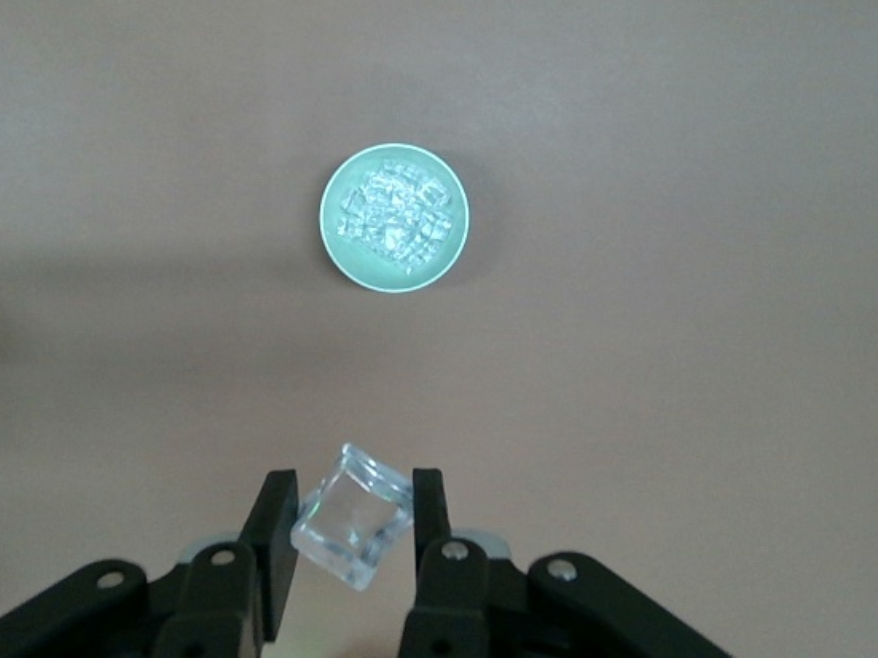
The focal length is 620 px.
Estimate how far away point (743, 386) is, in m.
0.632
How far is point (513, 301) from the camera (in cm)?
61.7
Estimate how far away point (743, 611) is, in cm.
67.9
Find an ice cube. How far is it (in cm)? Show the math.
Location: (354, 520)
Edges: (321, 566), (389, 468)
Apparent span = √((389 − 321)² + (566 − 468)²) = 119 px
Actual span ≈ 3.1 cm
Distance = focal length × actual span / apparent span = 620 × 3.1 / 119 = 16.2 cm
